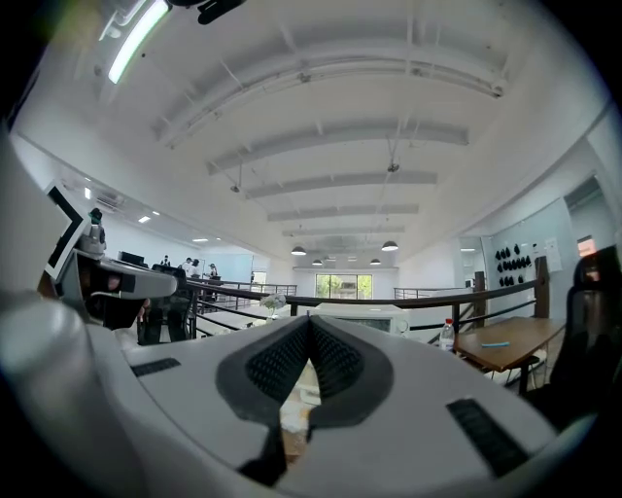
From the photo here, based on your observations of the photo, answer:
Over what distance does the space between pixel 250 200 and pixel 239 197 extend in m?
0.462

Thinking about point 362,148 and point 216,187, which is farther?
point 216,187

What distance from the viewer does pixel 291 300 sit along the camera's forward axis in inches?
47.03

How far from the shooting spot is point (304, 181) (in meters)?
3.804

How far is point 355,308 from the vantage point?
650mm

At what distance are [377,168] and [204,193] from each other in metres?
4.556

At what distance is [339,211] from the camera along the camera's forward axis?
16.229ft

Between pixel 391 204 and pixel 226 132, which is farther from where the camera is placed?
pixel 391 204

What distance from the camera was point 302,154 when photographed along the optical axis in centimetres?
285.0

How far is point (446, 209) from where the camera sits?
2.809 m

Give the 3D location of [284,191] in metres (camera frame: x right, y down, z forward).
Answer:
(-0.787, -1.563, 3.996)

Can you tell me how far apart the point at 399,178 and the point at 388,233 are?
9.793 feet

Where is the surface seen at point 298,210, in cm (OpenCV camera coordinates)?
(-47.8, -130.1, 529.5)

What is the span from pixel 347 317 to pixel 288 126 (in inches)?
115.80

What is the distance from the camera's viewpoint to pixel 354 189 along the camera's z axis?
3885 mm

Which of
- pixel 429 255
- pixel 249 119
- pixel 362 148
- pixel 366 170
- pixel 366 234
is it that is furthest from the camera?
pixel 366 234

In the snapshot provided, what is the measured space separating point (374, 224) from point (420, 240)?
5.872 ft

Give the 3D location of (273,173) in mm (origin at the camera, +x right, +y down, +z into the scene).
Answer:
(-981, -1855, 3473)

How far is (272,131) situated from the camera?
2243mm

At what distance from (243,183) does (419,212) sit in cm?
560.4

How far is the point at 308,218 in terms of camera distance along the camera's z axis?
17.118ft

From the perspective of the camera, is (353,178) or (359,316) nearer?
(359,316)

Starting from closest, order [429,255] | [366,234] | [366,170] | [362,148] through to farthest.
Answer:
[362,148]
[366,170]
[429,255]
[366,234]
